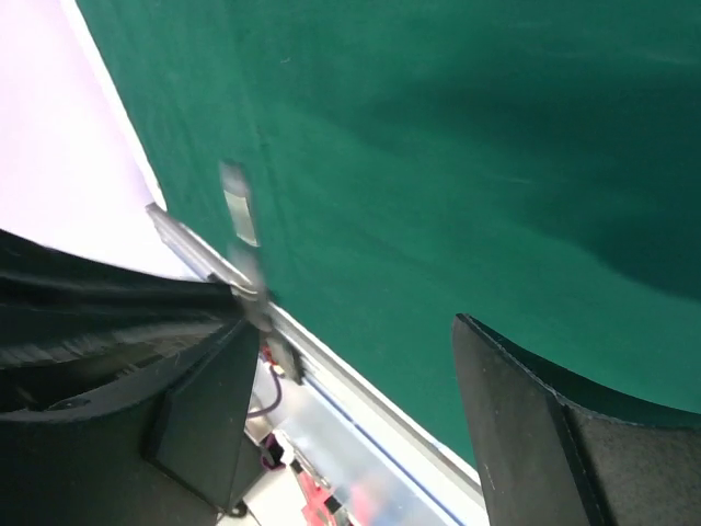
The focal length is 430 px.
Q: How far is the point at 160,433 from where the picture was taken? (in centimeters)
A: approx. 7.4 cm
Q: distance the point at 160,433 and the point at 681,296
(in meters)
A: approx. 0.151 m
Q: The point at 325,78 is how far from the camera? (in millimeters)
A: approx. 206 mm
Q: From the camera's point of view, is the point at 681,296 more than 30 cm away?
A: no
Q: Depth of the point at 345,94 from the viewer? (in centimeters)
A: approx. 20.2 cm
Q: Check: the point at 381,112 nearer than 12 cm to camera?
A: no
